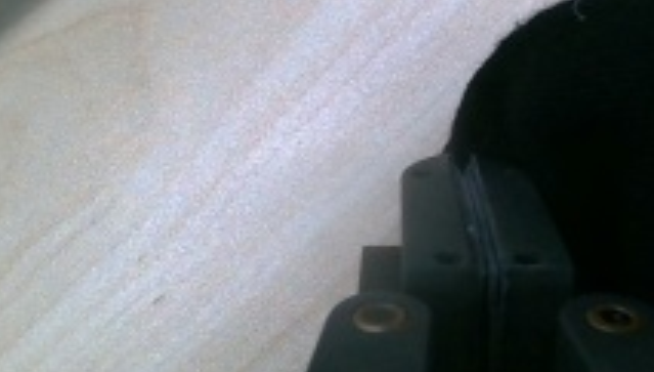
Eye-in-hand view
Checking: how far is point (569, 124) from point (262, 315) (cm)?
6.2 centimetres
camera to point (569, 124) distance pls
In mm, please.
94 millimetres
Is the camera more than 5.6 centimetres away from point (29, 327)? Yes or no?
yes
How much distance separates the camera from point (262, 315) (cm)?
12.1 centimetres
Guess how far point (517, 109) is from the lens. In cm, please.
9.5 centimetres
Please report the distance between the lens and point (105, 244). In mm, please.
125 millimetres
